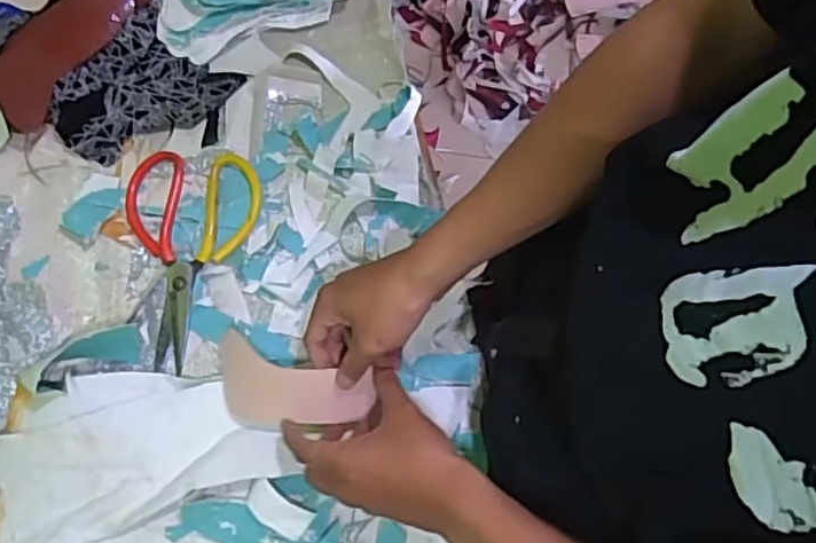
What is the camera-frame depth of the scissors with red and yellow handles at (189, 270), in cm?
65.9
